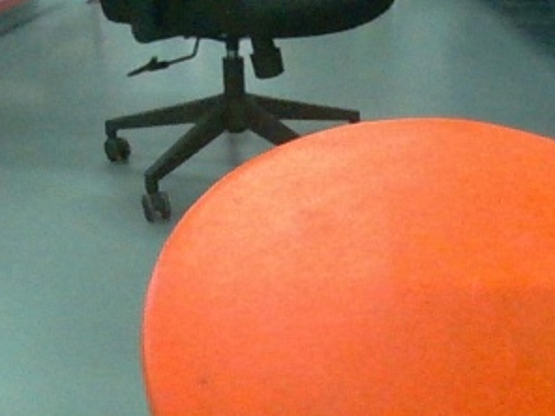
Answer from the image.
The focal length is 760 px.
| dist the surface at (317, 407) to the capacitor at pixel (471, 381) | 0.5 in. |
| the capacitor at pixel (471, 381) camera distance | 2.3 in. |
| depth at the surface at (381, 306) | 2.4 in. |
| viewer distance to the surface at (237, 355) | 2.4 in. |
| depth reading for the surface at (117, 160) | 72.8 in. |
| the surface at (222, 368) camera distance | 2.4 in. |
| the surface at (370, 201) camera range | 2.5 in. |
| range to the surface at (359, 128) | 2.8 in. |
